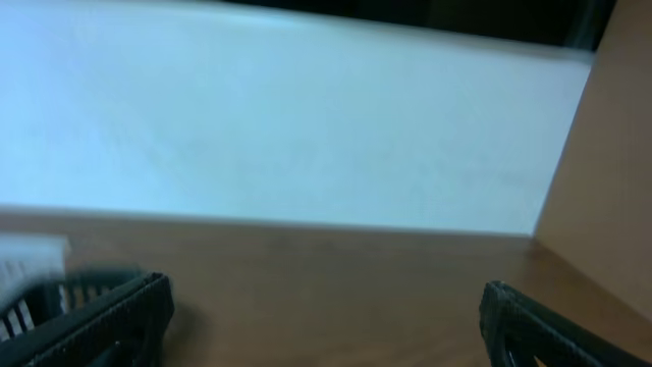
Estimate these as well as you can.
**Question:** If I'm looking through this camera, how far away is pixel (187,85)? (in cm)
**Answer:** Around 54.8 cm.

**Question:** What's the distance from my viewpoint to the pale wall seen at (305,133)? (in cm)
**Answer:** Around 58.9 cm.

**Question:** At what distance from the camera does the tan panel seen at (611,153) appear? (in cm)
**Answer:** Around 54.8 cm.

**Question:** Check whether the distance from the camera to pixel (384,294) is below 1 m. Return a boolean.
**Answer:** True

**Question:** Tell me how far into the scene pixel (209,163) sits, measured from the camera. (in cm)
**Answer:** Around 59.4 cm.

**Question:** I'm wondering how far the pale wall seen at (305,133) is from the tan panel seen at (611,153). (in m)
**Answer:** Around 0.519 m.

